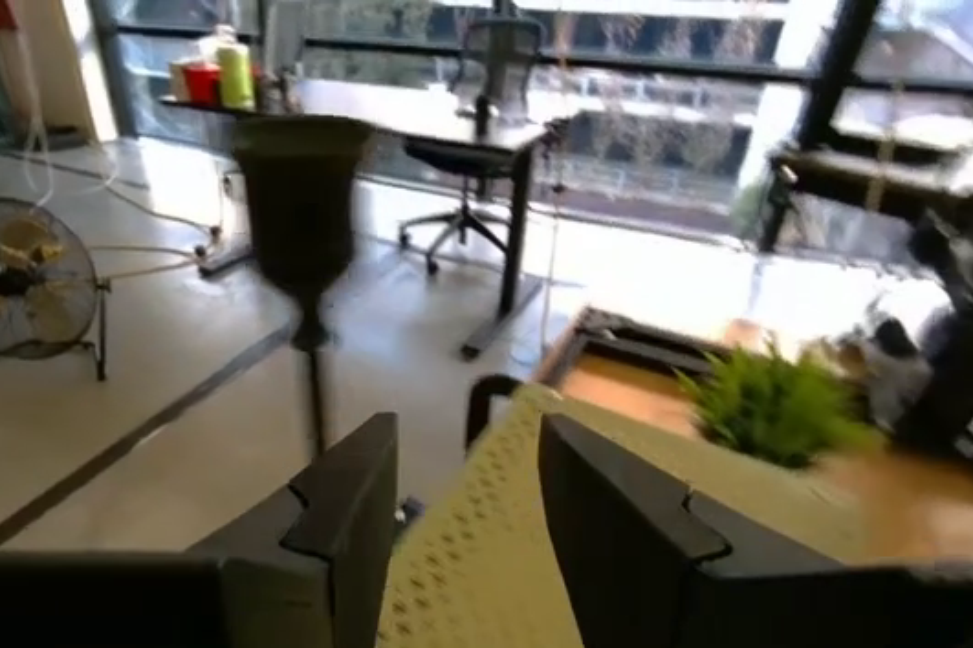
Forward distance along the approach axis, fingertips to the small green plant near column 770, row 401 in cm? A rough figure will do. About 30 cm
How far must I translate sideways so my jaws align with the small green plant near column 770, row 401 in cm? A rough figure will do. Right by 26 cm
